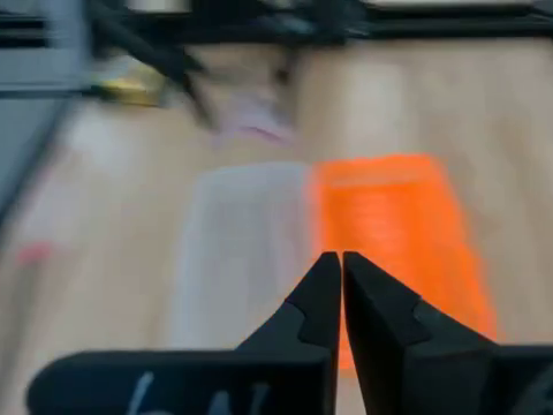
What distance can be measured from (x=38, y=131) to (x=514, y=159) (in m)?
0.62

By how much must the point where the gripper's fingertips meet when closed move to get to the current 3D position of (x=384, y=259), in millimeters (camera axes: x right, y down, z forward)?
(87, 33, 255)

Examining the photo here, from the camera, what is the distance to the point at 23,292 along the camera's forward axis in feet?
1.32

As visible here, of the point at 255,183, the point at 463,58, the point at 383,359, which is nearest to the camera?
the point at 383,359

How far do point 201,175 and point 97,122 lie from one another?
7.66 inches

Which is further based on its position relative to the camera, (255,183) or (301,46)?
(301,46)

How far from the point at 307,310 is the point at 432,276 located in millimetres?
315

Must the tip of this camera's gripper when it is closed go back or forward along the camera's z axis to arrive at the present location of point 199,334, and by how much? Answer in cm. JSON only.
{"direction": "forward", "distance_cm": 24.3}

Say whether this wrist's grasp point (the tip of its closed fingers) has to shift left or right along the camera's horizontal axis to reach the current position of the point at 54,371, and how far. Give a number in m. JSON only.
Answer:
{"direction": "left", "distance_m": 0.041}

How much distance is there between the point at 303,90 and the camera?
529 mm

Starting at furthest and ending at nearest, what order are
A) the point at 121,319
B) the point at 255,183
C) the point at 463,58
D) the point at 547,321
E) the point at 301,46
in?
1. the point at 301,46
2. the point at 463,58
3. the point at 255,183
4. the point at 121,319
5. the point at 547,321

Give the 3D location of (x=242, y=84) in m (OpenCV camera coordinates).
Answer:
(-0.048, -0.180, 0.553)

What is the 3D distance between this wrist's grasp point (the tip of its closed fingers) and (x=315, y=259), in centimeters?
26.5

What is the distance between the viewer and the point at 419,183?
407 millimetres

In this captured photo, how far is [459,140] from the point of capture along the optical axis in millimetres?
443

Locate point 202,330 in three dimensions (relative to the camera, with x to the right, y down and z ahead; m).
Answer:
(-0.068, 0.114, 0.352)

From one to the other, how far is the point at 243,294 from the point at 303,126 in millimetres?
237

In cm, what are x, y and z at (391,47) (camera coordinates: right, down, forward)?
(17.9, -24.8, 56.3)

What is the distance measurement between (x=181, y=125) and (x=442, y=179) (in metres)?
0.34

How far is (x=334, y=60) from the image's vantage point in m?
0.56

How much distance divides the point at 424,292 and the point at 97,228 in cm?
35.8

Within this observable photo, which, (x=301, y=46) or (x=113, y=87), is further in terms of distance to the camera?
(x=301, y=46)

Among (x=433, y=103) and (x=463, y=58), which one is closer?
(x=433, y=103)

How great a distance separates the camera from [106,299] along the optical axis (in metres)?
0.39

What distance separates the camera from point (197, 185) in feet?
1.49

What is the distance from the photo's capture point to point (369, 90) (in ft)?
1.68

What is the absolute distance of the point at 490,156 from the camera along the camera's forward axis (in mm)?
424
